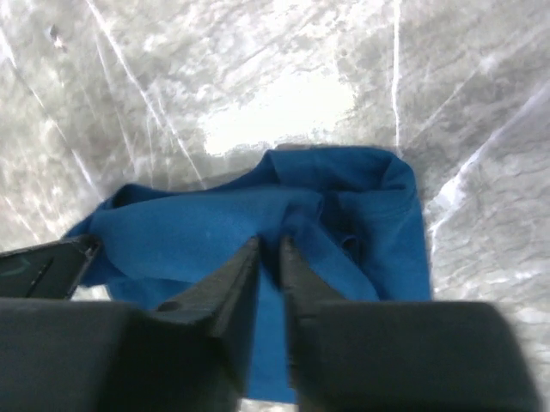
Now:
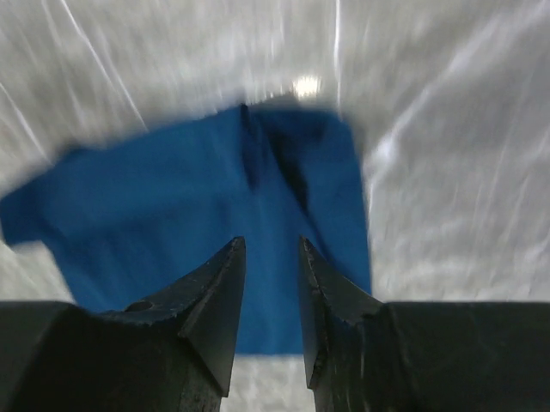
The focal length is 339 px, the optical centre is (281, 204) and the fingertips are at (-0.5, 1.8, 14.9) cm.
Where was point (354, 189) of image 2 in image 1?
[415, 230]
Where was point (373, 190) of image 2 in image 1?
[436, 236]
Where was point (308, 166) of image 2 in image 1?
[365, 205]
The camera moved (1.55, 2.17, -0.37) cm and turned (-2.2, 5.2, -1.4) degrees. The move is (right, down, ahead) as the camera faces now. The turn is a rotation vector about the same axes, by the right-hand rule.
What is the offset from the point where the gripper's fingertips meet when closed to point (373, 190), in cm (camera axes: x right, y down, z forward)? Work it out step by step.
Match in image 1: (436, 236)
Lens distortion: small
Corrected for the turn = (436, 236) rotated by (2.2, -5.2, 1.4) degrees = (399, 225)
Parallax in y = 225 - 190 = 35 px
Pixels from centre = 225 - 204 = 21 px
Depth = (focal length * move down - pixels from centre * move ahead) / parallax = (339 * 2.17 - 21 * (-0.37)) / 35 = (735.63 - (-7.77)) / 35 = 743.4 / 35 = 21.2 cm
Right of the camera = (x - centre x) * depth / focal length = (373 - 281) * 21.2 / 339 = 5.8 cm
Down from the camera = (y - centre y) * depth / focal length = (190 - 204) * 21.2 / 339 = -0.9 cm
Offset = (right, down, depth) - fingertips = (5.8, -0.9, 21.2) - (-0.5, 1.8, 14.9) = (6.3, -2.7, 6.3) cm
Between the fingers? no
